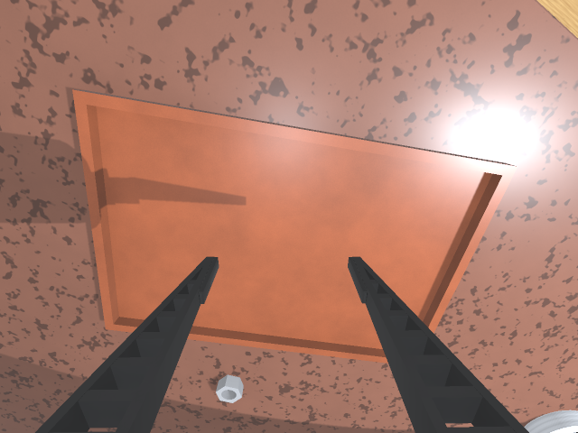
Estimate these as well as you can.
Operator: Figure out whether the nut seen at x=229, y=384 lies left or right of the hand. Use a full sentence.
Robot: Relative to the end effector, the nut seen at x=229, y=384 falls on the left.
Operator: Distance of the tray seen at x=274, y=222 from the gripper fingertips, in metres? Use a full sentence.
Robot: The straight-line distance between the gripper tips and the tray seen at x=274, y=222 is 0.083 metres.
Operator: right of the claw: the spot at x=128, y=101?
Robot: no
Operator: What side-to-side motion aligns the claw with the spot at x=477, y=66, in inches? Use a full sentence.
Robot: The left-right offset of the spot at x=477, y=66 with respect to the end effector is 5.2 inches to the right.
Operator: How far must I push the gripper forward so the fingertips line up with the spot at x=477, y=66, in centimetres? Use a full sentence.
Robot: The gripper's remaining advance to be level with the spot at x=477, y=66 is 8.0 centimetres.
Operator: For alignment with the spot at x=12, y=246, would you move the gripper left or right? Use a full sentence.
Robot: For alignment with the spot at x=12, y=246, the direction of travel is left.
